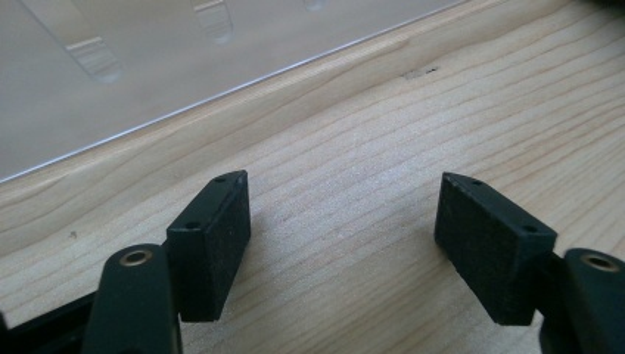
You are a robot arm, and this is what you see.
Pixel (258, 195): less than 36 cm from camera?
Yes.
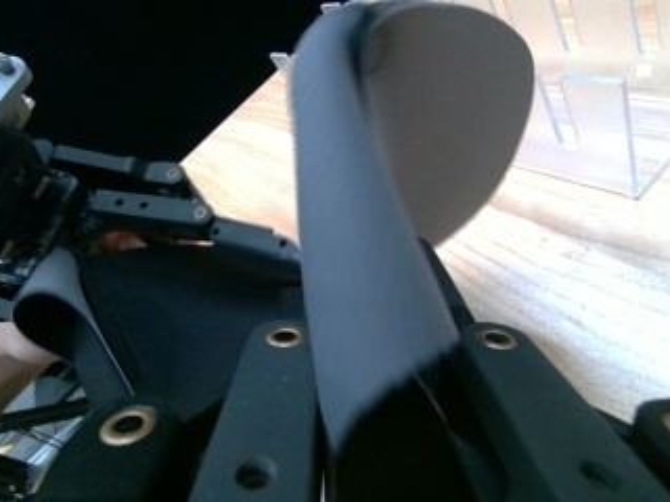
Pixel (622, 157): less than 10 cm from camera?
No.
